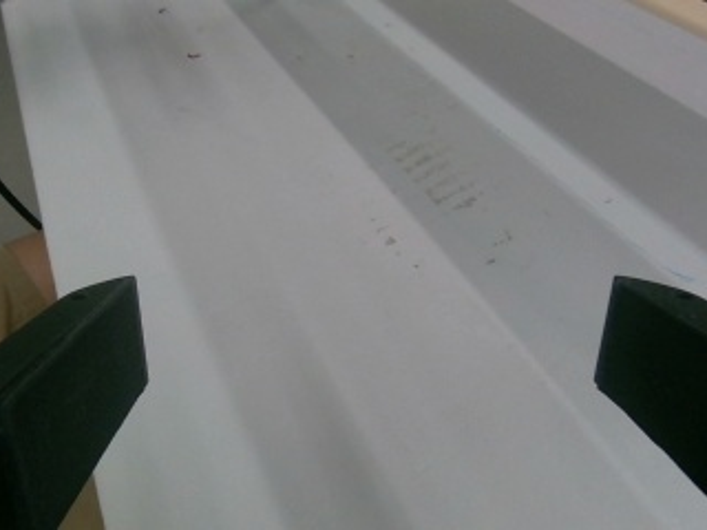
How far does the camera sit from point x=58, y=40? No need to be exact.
47 cm.
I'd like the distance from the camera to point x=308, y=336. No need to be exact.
27 cm.
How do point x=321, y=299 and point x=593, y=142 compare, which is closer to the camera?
Going with point x=321, y=299.
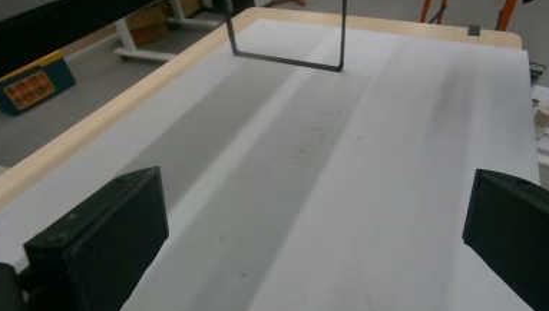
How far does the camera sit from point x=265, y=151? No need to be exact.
35 cm.
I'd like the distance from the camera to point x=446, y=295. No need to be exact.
22 cm.
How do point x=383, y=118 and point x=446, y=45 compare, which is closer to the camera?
Going with point x=383, y=118.
